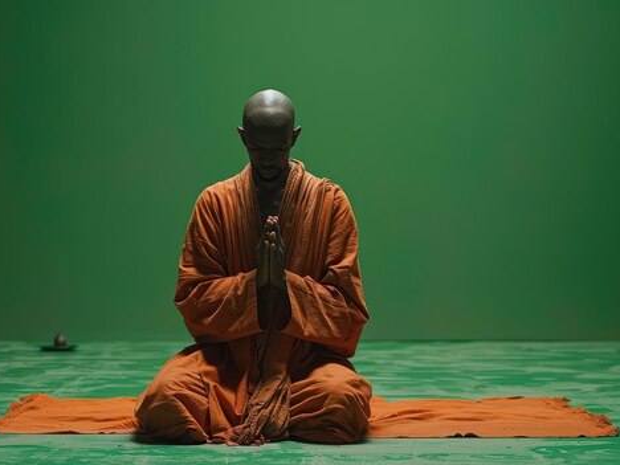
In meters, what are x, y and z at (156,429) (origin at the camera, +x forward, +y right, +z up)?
(3.91, -0.52, -0.67)

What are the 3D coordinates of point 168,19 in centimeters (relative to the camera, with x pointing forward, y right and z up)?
(797, -98, 148)

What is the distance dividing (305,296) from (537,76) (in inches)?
175

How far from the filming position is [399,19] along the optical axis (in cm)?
802

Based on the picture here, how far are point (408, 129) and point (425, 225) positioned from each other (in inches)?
26.7

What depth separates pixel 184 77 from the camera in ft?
26.1

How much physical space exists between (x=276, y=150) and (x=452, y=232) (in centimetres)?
404

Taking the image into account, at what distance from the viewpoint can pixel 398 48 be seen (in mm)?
8009

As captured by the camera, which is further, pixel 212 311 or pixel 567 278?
pixel 567 278

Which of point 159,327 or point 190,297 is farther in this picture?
point 159,327

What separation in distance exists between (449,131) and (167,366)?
4.36 m

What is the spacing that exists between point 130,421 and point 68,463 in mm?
747

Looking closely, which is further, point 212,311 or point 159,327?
point 159,327

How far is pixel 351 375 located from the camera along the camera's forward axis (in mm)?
4003

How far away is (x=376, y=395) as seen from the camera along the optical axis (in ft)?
16.9

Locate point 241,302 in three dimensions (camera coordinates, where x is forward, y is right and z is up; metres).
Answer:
(4.05, -0.24, -0.25)

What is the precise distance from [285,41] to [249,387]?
4300 mm

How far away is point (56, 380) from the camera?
18.5 feet

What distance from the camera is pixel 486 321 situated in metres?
7.93

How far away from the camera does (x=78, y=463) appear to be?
3477 mm

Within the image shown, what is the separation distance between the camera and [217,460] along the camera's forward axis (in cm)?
355
